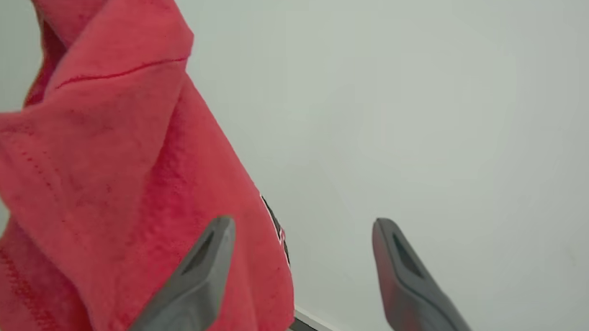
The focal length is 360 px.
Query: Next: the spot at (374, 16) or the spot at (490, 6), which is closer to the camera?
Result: the spot at (490, 6)
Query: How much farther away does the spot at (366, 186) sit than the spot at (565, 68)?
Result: around 19.6 cm
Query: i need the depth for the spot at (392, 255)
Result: around 8.5 cm
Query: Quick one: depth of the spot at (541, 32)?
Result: around 52.2 cm
